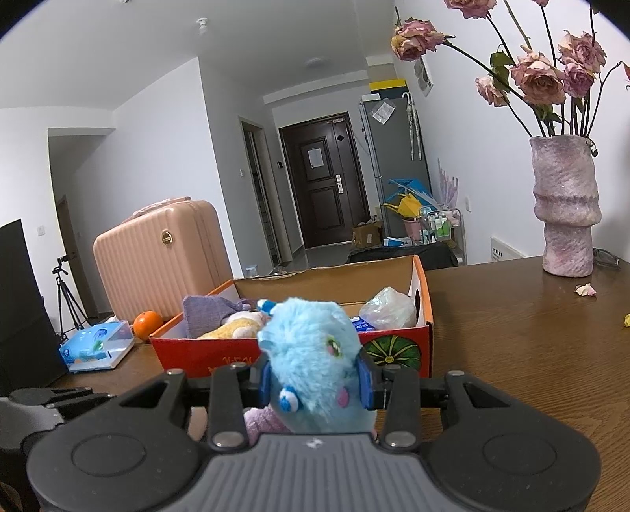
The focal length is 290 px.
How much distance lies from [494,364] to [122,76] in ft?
11.356

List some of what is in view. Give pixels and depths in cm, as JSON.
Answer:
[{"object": "fluffy blue plush toy", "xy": [311, 355], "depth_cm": 10.9}]

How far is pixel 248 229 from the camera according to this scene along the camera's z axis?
10.307 ft

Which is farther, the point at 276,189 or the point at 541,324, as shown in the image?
the point at 276,189

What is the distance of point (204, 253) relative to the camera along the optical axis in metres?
0.540

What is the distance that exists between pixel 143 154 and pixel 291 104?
2.585 metres

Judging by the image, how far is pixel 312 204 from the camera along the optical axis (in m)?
4.686

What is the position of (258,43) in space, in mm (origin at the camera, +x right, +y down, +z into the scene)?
(-603, -2506, 2235)

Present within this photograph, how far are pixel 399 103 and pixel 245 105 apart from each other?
2.015 m

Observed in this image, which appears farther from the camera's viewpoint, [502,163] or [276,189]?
[276,189]

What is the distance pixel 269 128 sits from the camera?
4.059m

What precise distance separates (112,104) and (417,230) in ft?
12.133

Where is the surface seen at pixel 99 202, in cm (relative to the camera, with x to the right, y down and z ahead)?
(-280.3, -105.9, 291.3)

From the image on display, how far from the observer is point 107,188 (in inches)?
111.24

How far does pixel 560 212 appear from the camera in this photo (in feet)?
1.088

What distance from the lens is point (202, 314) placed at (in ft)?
1.230

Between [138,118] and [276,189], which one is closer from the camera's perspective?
[138,118]

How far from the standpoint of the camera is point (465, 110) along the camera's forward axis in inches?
46.10
